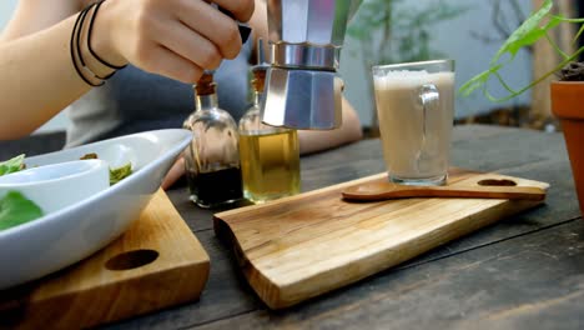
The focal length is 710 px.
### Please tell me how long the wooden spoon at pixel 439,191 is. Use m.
0.184 meters

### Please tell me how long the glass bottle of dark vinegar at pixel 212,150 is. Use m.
0.140 meters

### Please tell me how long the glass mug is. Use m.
0.117 meters

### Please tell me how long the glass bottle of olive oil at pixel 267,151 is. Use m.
0.136 meters

